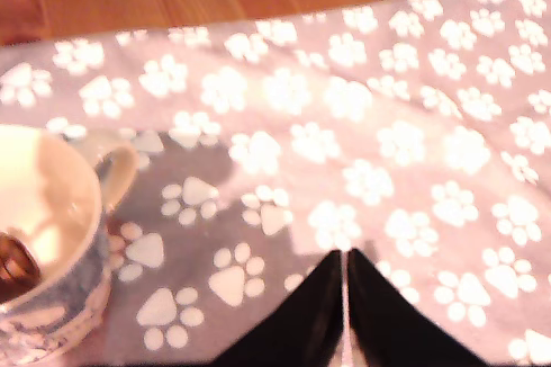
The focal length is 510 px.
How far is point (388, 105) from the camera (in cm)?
35.7
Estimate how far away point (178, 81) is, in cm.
34.4
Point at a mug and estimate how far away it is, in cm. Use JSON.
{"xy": [33, 187], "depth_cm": 23.1}
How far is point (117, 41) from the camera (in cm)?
35.5
